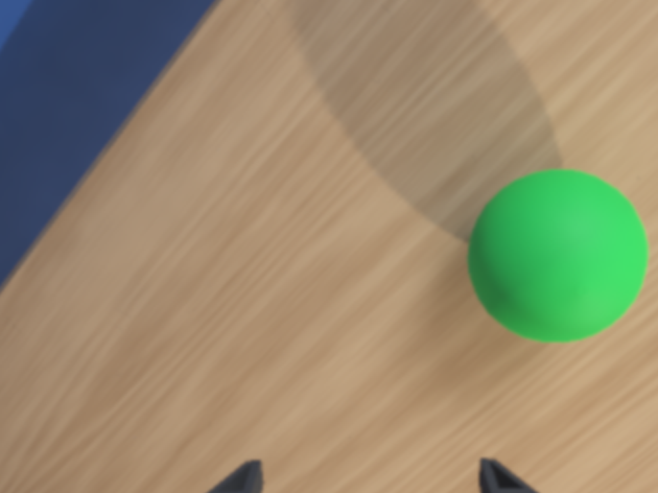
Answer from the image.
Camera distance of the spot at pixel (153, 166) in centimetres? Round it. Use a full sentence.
The spot at pixel (153, 166) has a depth from the camera of 23 cm.
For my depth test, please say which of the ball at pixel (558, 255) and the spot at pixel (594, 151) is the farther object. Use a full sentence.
Depth comparison of the ball at pixel (558, 255) and the spot at pixel (594, 151): the farther is the spot at pixel (594, 151).
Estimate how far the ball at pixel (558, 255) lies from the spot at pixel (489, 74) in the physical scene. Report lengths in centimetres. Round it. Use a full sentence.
The spot at pixel (489, 74) and the ball at pixel (558, 255) are 7 cm apart.
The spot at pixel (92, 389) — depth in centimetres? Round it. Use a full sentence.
The picture puts the spot at pixel (92, 389) at a depth of 26 cm.
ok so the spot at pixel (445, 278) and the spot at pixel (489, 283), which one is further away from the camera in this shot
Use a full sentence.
Between the spot at pixel (445, 278) and the spot at pixel (489, 283), the more distant from the lens is the spot at pixel (445, 278).
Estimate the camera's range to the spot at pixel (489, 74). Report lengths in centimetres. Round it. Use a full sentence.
From the look of it, the spot at pixel (489, 74) is 21 cm from the camera.
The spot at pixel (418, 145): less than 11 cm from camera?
Nope
